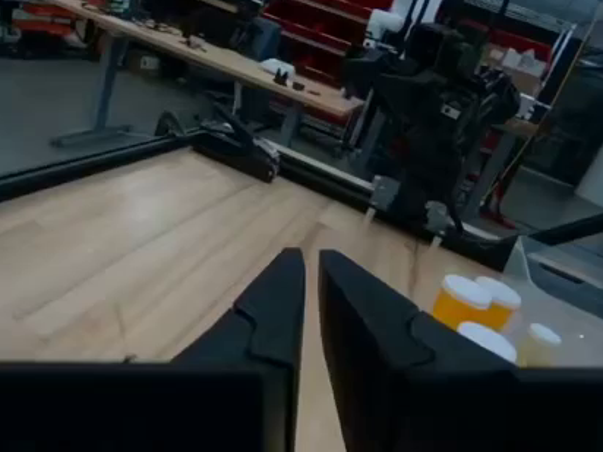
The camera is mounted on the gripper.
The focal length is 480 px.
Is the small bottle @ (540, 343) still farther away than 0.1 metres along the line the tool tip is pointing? Yes.
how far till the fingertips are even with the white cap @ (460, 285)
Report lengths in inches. Still 11.7 inches.
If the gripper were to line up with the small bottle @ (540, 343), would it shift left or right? Easy: right.
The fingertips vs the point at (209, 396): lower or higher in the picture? In the picture, the fingertips appear higher than the point at (209, 396).
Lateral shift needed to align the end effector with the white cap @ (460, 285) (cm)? 16.8 centimetres to the right, approximately.
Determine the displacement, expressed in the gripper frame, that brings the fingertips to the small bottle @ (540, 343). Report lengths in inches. The gripper should go 9.0 inches to the right, 8.4 inches down and 10.0 inches forward.
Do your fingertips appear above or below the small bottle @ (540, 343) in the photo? The fingertips appear above the small bottle @ (540, 343) in the photo.
